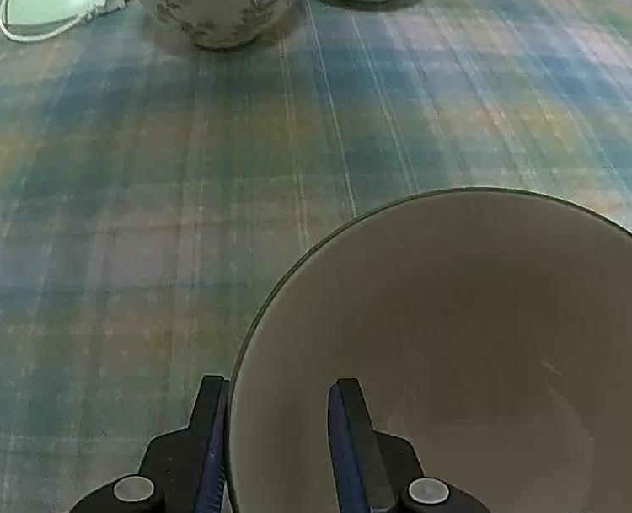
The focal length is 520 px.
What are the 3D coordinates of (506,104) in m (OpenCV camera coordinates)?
(0.122, -0.096, 0.303)

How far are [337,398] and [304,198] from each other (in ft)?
0.49

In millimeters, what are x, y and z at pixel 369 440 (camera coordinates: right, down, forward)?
(10, 34, 92)

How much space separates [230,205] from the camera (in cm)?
24.4

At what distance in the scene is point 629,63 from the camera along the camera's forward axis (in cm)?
35.5

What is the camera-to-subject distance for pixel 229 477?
0.10 meters

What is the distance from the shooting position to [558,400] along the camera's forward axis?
0.14 m

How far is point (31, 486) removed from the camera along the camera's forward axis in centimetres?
15.9

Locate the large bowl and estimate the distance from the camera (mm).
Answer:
[466,343], 149 mm

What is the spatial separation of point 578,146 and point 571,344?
0.19m

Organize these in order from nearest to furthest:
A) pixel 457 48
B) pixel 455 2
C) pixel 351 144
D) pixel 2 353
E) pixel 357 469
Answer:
pixel 357 469
pixel 2 353
pixel 351 144
pixel 457 48
pixel 455 2

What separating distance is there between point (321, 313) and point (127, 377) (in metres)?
0.10

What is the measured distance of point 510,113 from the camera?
297 mm

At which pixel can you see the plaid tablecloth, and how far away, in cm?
[230, 141], 27.3 cm

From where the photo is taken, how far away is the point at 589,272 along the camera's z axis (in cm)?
13.4

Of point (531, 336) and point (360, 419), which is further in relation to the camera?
point (531, 336)

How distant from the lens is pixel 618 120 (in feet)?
0.99

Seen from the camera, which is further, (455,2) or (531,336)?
(455,2)

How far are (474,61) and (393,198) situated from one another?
15.6 cm
